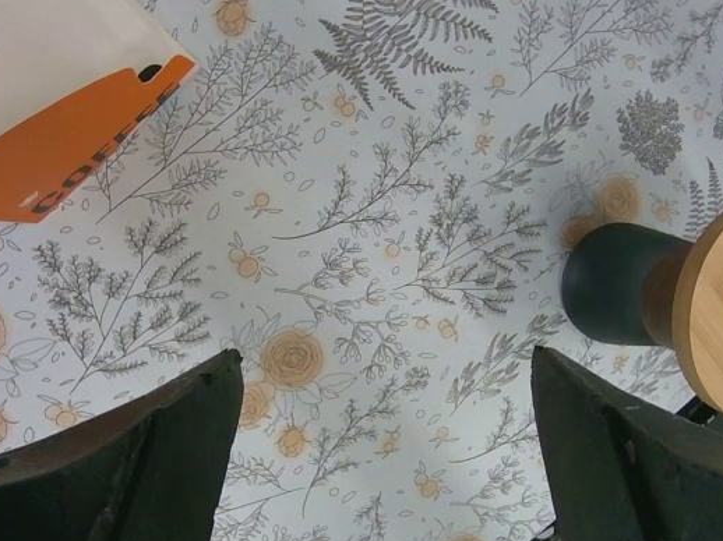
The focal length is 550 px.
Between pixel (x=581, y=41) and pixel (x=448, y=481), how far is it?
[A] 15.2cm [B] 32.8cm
B
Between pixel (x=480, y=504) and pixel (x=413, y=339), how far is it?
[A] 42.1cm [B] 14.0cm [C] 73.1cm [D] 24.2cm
B
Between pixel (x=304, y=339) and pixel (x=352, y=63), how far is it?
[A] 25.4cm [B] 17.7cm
B
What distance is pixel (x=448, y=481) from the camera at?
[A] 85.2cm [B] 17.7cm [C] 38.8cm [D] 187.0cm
C
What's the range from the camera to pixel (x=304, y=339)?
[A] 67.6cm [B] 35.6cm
B
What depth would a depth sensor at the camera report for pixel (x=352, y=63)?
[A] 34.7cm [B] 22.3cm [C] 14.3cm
A
